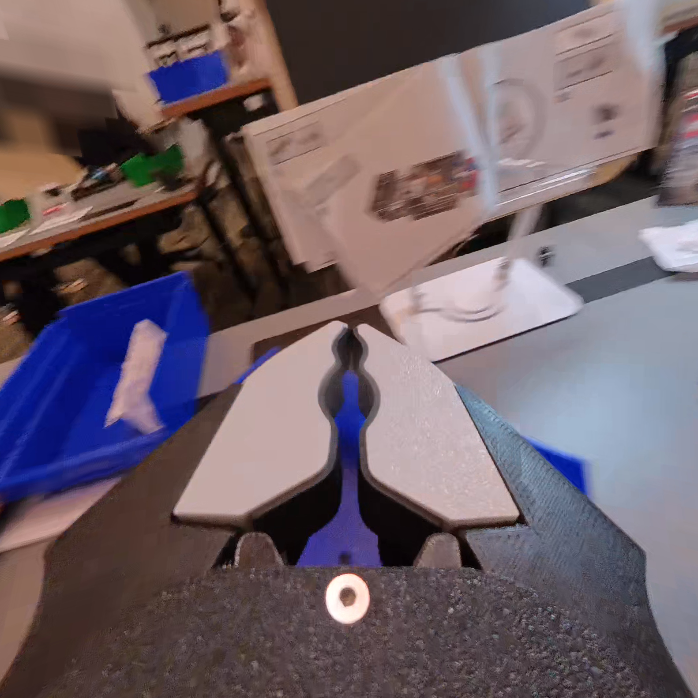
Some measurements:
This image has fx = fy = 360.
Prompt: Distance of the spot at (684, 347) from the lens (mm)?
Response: I'd estimate 366 millimeters.

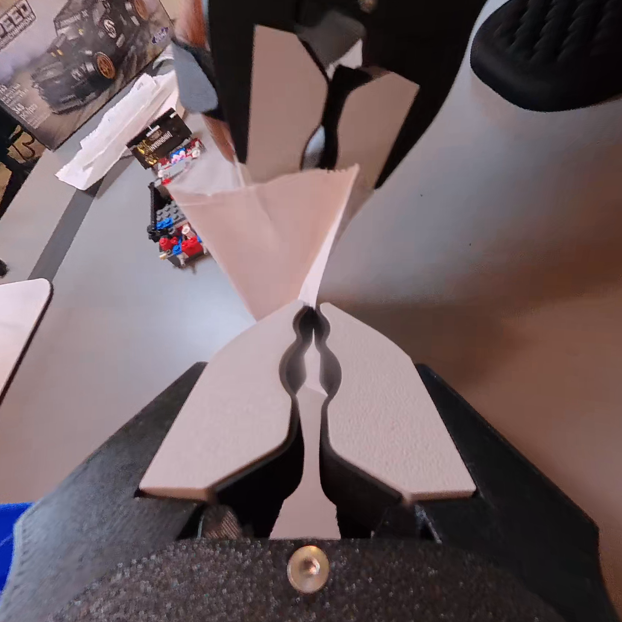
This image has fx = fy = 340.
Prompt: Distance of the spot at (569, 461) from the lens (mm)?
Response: I'd estimate 144 millimeters.

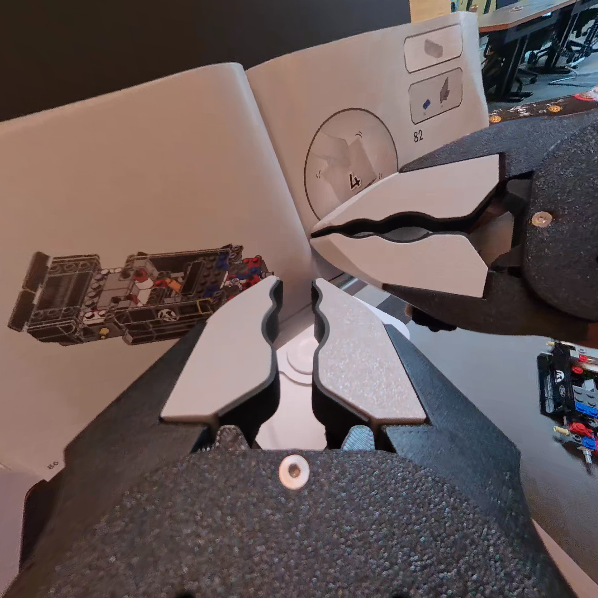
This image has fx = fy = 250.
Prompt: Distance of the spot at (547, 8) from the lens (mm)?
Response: I'd estimate 2114 millimeters.

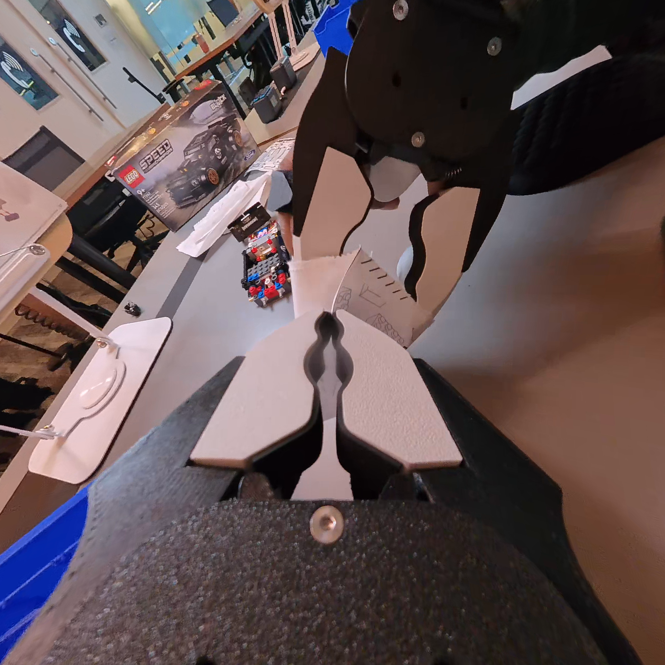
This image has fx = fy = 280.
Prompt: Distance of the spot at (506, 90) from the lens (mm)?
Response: I'd estimate 117 millimeters.

